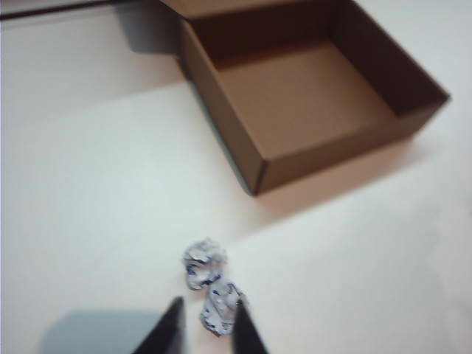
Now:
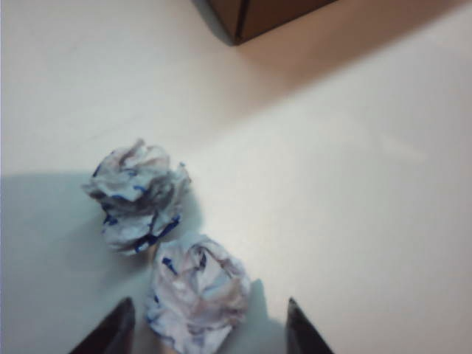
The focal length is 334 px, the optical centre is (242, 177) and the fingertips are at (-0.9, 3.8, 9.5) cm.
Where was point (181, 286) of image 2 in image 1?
[220, 301]
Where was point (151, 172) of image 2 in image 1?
[212, 251]
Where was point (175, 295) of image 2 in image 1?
[216, 307]
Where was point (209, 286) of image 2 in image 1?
[232, 302]
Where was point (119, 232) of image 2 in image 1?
[195, 277]
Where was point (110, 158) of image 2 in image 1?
[193, 244]
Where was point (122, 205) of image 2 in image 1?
[199, 264]
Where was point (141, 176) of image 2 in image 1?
[208, 252]
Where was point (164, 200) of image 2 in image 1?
[217, 264]
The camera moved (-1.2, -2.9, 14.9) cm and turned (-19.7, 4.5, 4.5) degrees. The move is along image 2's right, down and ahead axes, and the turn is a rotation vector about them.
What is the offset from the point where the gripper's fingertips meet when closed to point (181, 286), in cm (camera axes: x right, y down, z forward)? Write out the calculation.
Same point in image 1: (220, 301)
Lens distortion: small
Without the rotation = (220, 301) rotated by (19.7, -4.5, -4.5) degrees = (200, 184)
Parallax in y = 184 - 286 = -102 px
Pixels from centre = 184 - 177 = 7 px
Depth = (focal length * move down - pixels from centre * move ahead) / parallax = (334 * (-2.9) - 7 * 14.9) / (-102) = (-968.6 - 104.3) / (-102) = -1072.9 / (-102) = 10.5 cm
Right of the camera = (x - centre x) * depth / focal length = (181 - 242) * 10.5 / 334 = -1.9 cm
Down from the camera = (y - centre y) * depth / focal length = (286 - 177) * 10.5 / 334 = 3.4 cm
From the fingertips = (right, down, depth) - fingertips = (-1.9, 3.4, 10.5) - (-0.9, 3.8, 9.5) = (-1.0, -0.4, 1.0) cm
Would closing now pinch that exact spot? maybe
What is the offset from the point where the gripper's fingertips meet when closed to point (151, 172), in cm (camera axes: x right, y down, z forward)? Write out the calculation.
Same point in image 1: (212, 251)
Lens distortion: small
Without the rotation = (212, 251) rotated by (19.7, -4.5, -4.5) degrees = (187, 138)
Parallax in x = 187 - 151 = 36 px
Pixels from centre = 187 - 242 = -55 px
Depth = (focal length * move right - pixels from centre * move ahead) / parallax = (334 * (-1.2) - (-55) * 14.9) / 36 = (-400.8 - (-819.5)) / 36 = 418.7 / 36 = 11.6 cm
Right of the camera = (x - centre x) * depth / focal length = (151 - 242) * 11.6 / 334 = -3.2 cm
Down from the camera = (y - centre y) * depth / focal length = (172 - 177) * 11.6 / 334 = -0.2 cm
From the fingertips = (right, down, depth) - fingertips = (-3.2, -0.2, 11.6) - (-0.9, 3.8, 9.5) = (-2.3, -4.0, 2.1) cm
Would closing now pinch that exact spot? no
